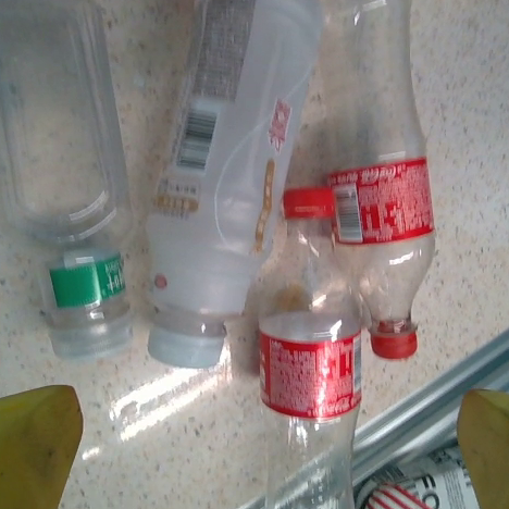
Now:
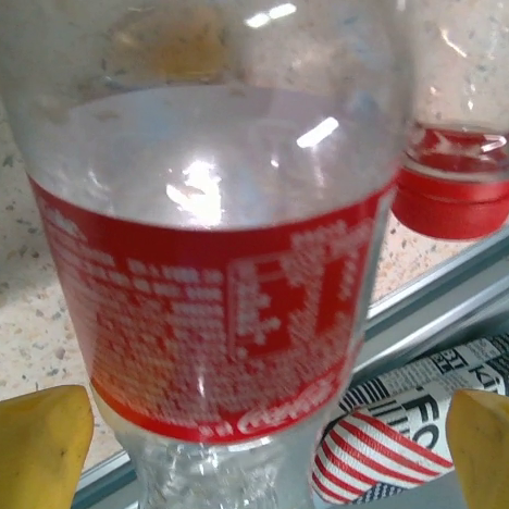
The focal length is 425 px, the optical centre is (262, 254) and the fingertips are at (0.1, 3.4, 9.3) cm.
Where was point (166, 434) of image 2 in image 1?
[297, 415]
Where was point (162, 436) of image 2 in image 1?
[296, 417]
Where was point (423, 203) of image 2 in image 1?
[382, 345]
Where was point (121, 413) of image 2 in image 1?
[281, 412]
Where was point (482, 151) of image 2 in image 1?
[398, 325]
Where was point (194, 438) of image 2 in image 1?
[306, 416]
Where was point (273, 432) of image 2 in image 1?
[330, 417]
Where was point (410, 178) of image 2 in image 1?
[375, 338]
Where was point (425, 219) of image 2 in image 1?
[383, 350]
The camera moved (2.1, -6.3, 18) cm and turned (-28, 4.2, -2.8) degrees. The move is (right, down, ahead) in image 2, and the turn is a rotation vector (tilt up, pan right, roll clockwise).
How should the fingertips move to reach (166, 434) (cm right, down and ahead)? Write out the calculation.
Match in image 1: (297, 415)
Lens distortion: small
Corrected for the turn = (297, 415) rotated by (28, -4.2, 2.8) degrees = (262, 200)
Parallax in y = 200 - 434 = -234 px
Pixels from centre = 200 - 254 = -54 px
Depth = (focal length * move down - pixels from centre * move ahead) / parallax = (425 * (-6.3) - (-54) * 18) / (-234) = (-2677.5 - (-972)) / (-234) = -1705.5 / (-234) = 7.3 cm
Right of the camera = (x - centre x) * depth / focal length = (166 - 262) * 7.3 / 425 = -1.6 cm
Down from the camera = (y - centre y) * depth / focal length = (434 - 254) * 7.3 / 425 = 3.1 cm
From the fingertips = (right, down, depth) - fingertips = (-1.6, 3.1, 7.3) - (0.1, 3.4, 9.3) = (-1.7, -0.3, -2.0) cm
Between the fingers? maybe
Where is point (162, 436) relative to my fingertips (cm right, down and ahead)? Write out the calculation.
Match in image 1: (296, 417)
Lens distortion: small
Corrected for the turn = (296, 417) rotated by (28, -4.2, 2.8) degrees = (261, 202)
Parallax in y = 202 - 436 = -234 px
Pixels from centre = 202 - 254 = -52 px
Depth = (focal length * move down - pixels from centre * move ahead) / parallax = (425 * (-6.3) - (-52) * 18) / (-234) = (-2677.5 - (-936)) / (-234) = -1741.5 / (-234) = 7.4 cm
Right of the camera = (x - centre x) * depth / focal length = (162 - 262) * 7.4 / 425 = -1.7 cm
Down from the camera = (y - centre y) * depth / focal length = (436 - 254) * 7.4 / 425 = 3.2 cm
From the fingertips = (right, down, depth) - fingertips = (-1.7, 3.2, 7.4) - (0.1, 3.4, 9.3) = (-1.8, -0.2, -1.9) cm
Between the fingers? maybe
